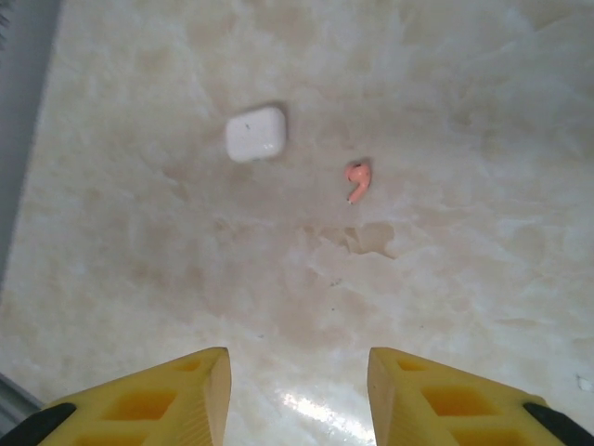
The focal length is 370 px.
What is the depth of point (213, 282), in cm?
34.9
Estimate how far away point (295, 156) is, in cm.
32.3
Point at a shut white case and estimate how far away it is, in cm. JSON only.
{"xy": [254, 133], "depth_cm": 32.0}
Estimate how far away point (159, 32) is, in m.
0.424
